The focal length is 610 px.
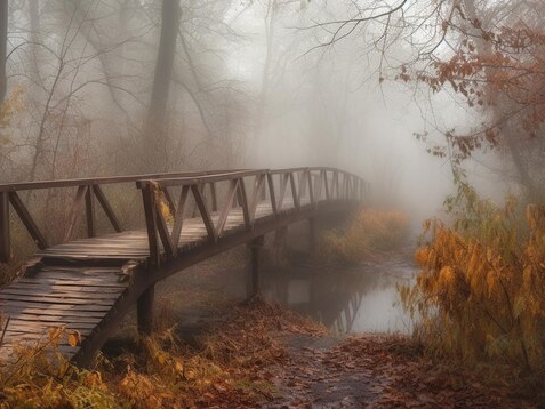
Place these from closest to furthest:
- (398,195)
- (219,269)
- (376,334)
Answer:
1. (376,334)
2. (219,269)
3. (398,195)

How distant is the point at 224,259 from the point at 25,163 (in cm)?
506

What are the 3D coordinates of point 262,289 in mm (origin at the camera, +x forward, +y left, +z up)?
(13218, 226, -1852)

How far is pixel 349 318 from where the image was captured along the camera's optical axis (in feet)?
38.5

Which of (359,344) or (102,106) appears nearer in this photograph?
(359,344)

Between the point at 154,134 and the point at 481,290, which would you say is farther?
the point at 154,134

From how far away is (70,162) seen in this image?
36.0ft

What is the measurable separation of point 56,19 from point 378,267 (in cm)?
1500

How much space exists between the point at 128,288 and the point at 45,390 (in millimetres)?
2380

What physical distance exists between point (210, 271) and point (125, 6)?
9186 mm

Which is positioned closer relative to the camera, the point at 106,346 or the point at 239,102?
the point at 106,346

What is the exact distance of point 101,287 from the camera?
6.35 m

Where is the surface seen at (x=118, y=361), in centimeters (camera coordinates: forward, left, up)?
(678, 173, -177)

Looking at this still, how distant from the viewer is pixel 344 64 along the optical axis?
99.4 feet

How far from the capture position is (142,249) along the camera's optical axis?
756 centimetres

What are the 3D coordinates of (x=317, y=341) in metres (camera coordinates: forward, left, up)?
(8.14, -0.59, -1.83)

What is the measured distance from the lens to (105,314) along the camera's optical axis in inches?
225

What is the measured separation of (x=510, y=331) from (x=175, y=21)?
1384cm

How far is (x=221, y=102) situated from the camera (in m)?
19.7

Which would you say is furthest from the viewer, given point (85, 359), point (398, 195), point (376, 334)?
point (398, 195)

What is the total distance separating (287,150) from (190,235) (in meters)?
25.9

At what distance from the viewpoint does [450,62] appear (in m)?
9.35

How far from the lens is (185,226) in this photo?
991 centimetres
